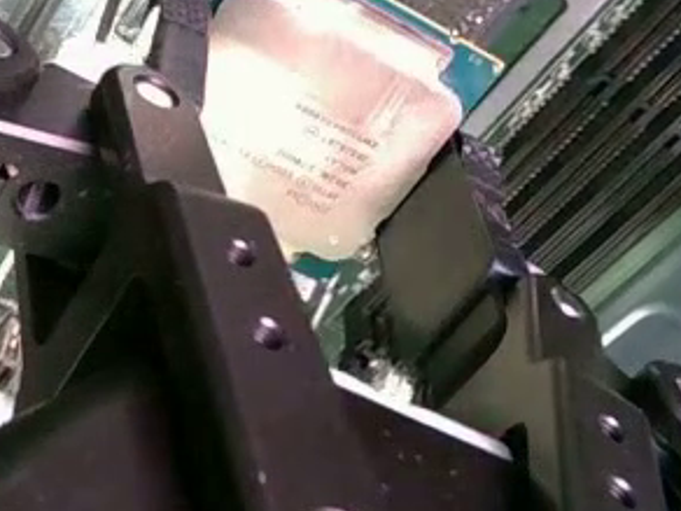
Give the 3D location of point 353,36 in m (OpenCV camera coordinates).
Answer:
(0.002, -0.033, 0.138)

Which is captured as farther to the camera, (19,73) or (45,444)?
(19,73)

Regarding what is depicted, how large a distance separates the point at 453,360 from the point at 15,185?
0.063 metres

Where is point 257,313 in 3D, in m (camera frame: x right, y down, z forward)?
(-0.007, 0.005, 0.080)

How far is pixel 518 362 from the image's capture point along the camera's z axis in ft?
0.367

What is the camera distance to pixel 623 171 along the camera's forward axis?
0.192m

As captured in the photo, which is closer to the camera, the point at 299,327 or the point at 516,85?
the point at 299,327

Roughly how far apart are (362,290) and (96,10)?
0.085 m

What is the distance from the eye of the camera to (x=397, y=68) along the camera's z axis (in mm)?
141

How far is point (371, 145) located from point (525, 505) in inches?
2.86

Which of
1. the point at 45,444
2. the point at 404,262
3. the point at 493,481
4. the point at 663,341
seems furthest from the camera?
the point at 663,341

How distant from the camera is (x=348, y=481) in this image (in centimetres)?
7.0

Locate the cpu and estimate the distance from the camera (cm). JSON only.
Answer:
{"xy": [320, 150], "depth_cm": 14.8}

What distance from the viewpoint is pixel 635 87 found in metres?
0.181

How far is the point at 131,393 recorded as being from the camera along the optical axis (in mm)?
75

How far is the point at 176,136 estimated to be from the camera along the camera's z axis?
4.03 inches

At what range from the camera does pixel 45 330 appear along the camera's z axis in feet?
0.337
